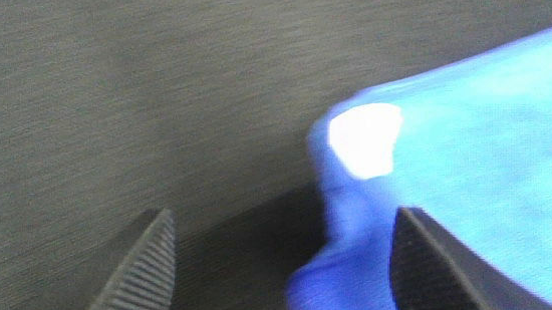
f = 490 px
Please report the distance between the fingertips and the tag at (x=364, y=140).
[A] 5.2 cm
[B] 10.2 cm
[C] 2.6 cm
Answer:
[B]
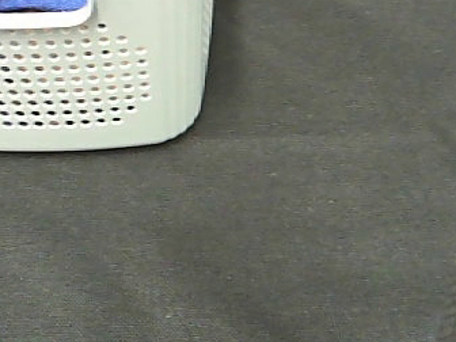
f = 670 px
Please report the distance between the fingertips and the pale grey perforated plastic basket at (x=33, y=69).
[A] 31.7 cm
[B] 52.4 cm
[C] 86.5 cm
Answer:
[A]
